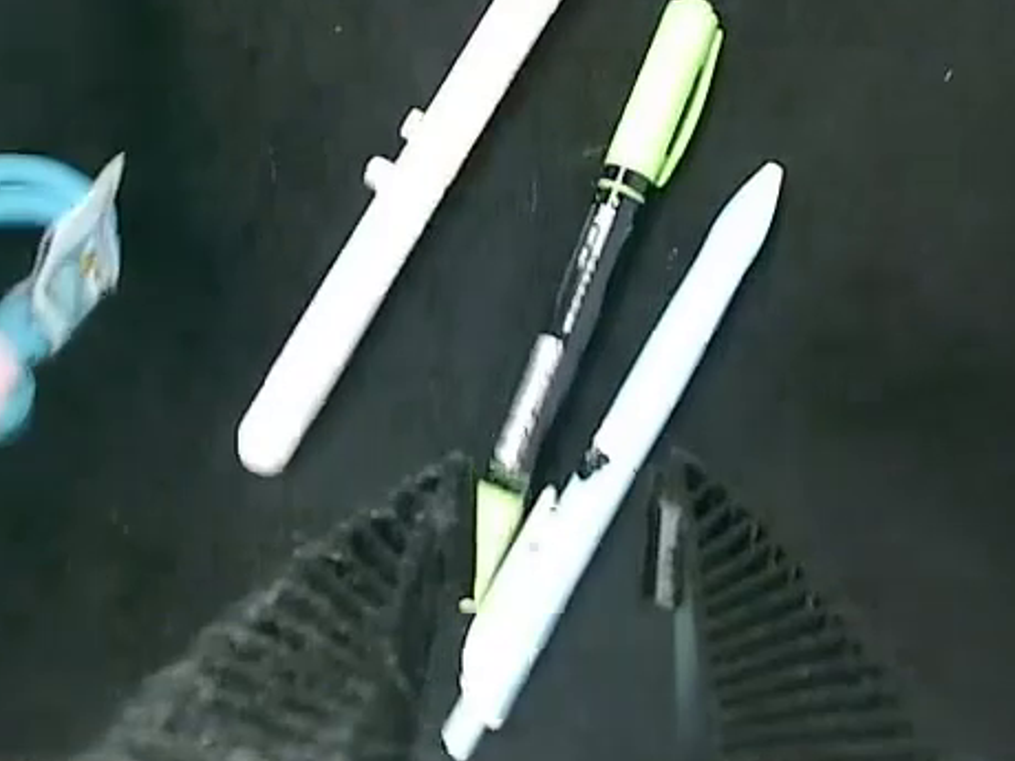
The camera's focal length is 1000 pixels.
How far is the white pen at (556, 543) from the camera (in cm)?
22.2
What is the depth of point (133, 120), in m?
0.220
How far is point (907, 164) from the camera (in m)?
0.228
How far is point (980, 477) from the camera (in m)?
0.232
